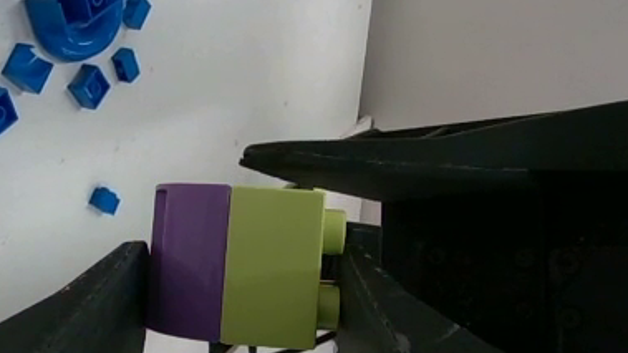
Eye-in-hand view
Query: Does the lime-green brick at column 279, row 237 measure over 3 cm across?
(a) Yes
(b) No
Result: b
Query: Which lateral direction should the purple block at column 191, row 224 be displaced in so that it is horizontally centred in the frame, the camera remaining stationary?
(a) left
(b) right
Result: b
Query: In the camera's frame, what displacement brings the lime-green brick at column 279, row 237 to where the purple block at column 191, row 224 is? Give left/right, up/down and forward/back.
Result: left 2 cm; up 0 cm; forward 0 cm
